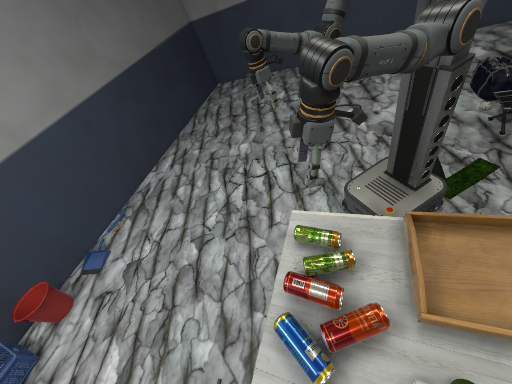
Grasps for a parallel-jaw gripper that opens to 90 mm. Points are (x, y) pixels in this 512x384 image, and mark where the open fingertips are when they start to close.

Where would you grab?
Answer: [[309, 305], [316, 276]]

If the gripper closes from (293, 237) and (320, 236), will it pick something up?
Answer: No

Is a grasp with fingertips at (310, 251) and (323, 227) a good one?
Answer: Yes

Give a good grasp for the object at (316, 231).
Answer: [[313, 251], [320, 227]]

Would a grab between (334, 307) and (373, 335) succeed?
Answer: No

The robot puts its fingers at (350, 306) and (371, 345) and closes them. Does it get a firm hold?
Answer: Yes

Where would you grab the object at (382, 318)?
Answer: [[344, 310], [367, 345]]

